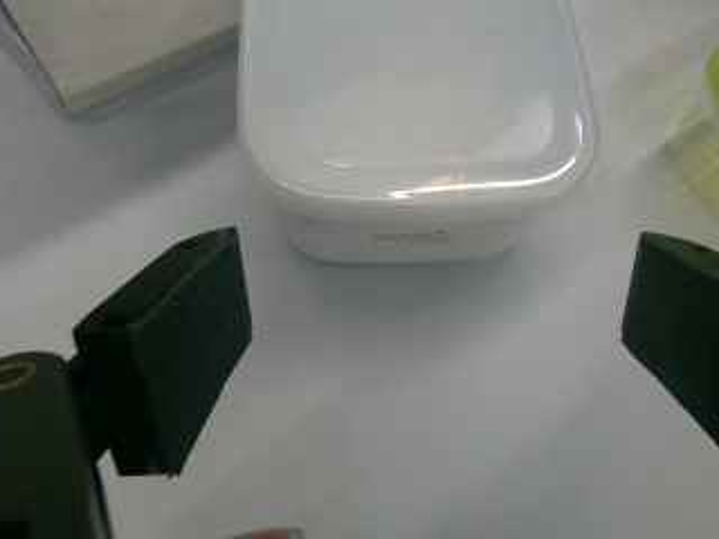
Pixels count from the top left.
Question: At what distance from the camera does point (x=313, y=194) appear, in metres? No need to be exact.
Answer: 0.14 metres

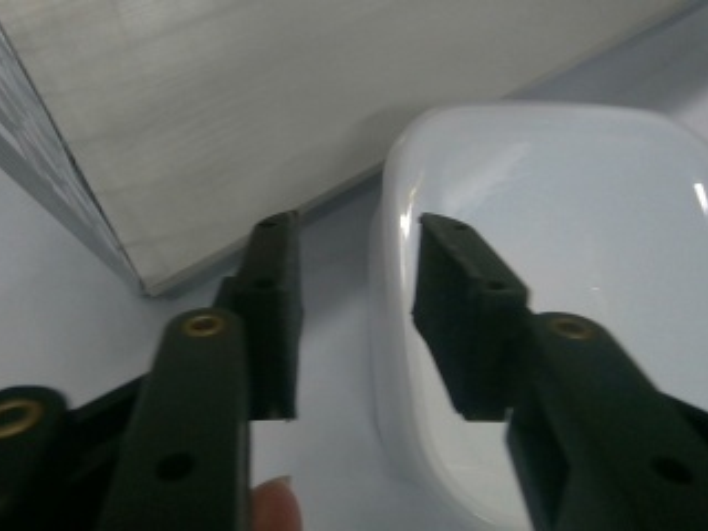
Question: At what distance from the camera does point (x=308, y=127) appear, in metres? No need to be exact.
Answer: 0.20 metres

